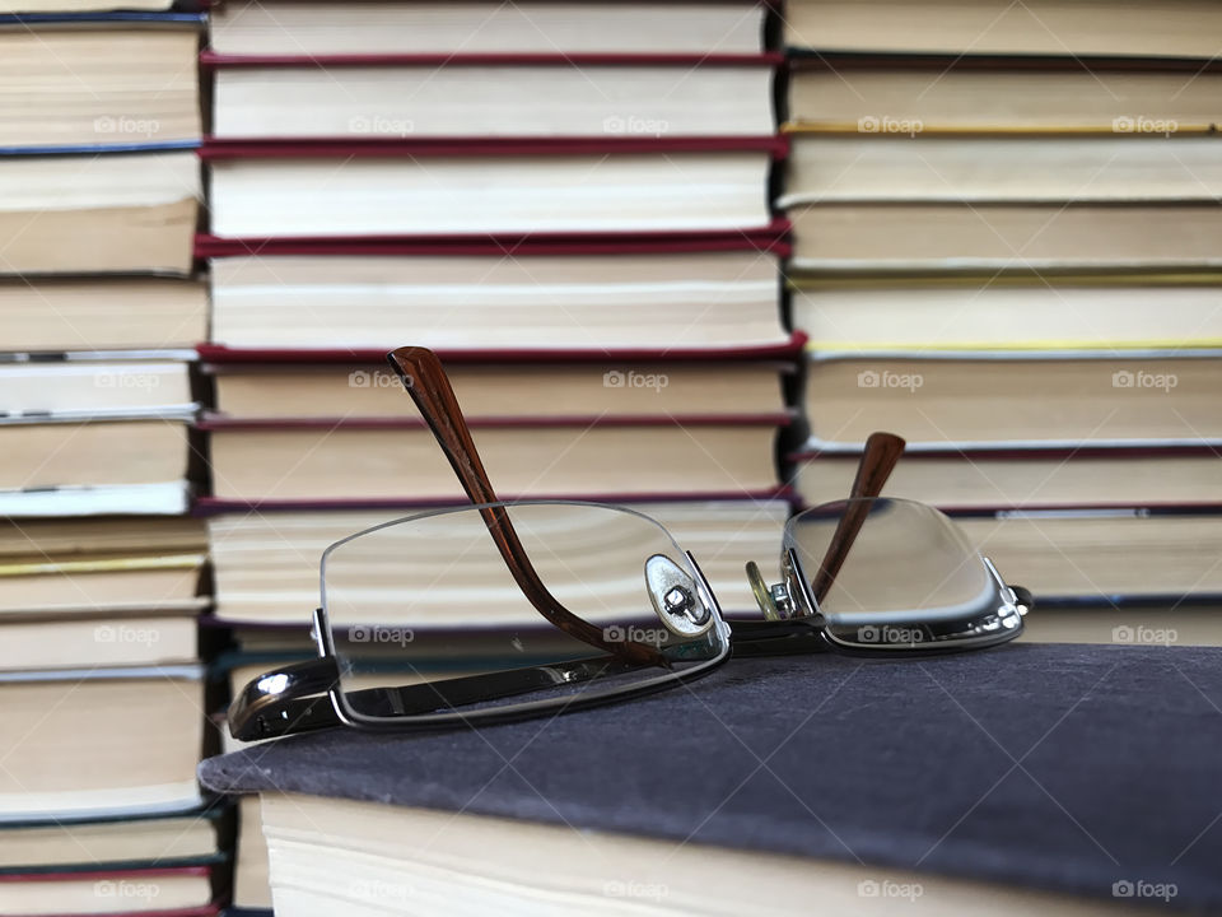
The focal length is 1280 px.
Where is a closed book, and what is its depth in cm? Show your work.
Position in the image: (503, 448)
Edge pixels: (213, 464), (773, 459)
Size in the image = √((773 - 213)² + (464 - 459)²) = 560 px
Real size ≈ 16.6 cm
Depth = focal length · real size / size in the image = 1280 · 16.6 / 560 = 37.9 cm
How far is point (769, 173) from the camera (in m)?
0.39
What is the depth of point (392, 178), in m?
0.38
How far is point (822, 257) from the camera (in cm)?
38.8
